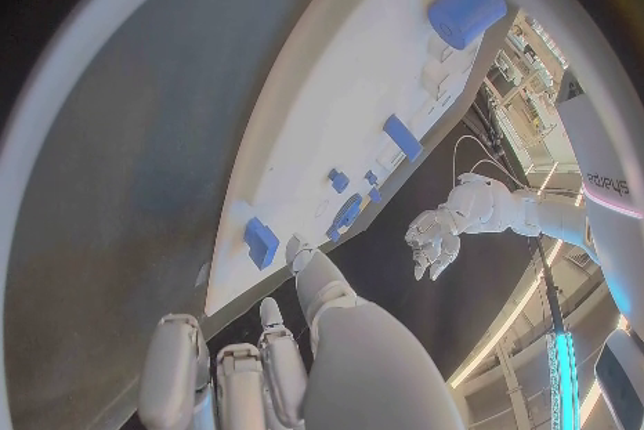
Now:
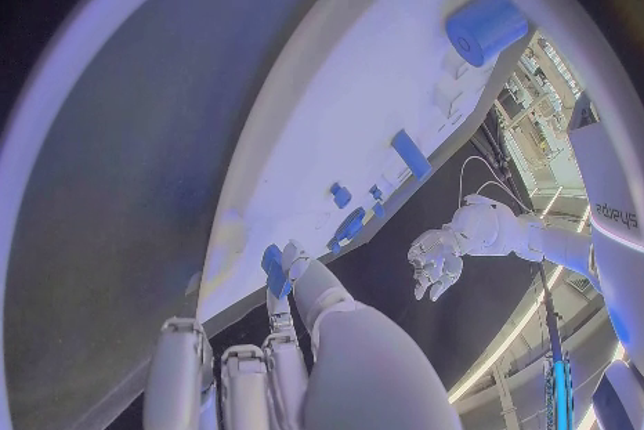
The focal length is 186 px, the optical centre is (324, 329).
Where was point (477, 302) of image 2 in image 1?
[477, 281]
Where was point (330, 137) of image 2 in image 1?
[328, 126]
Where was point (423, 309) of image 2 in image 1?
[423, 289]
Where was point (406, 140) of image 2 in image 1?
[398, 124]
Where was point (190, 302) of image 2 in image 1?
[199, 293]
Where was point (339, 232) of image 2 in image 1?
[337, 219]
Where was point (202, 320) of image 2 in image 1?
[211, 311]
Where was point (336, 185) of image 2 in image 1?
[334, 171]
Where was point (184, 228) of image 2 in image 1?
[195, 220]
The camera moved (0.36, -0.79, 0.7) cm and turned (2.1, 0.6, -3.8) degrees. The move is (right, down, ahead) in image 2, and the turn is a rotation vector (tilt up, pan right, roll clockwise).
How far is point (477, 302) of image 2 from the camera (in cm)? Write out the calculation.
Match in image 1: (477, 281)
Lens distortion: too large to triangulate
Depth by eye ≈ 99.5 cm
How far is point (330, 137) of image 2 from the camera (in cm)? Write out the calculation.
Match in image 1: (328, 126)
Lens distortion: too large to triangulate
Depth by eye ≈ 7.9 cm
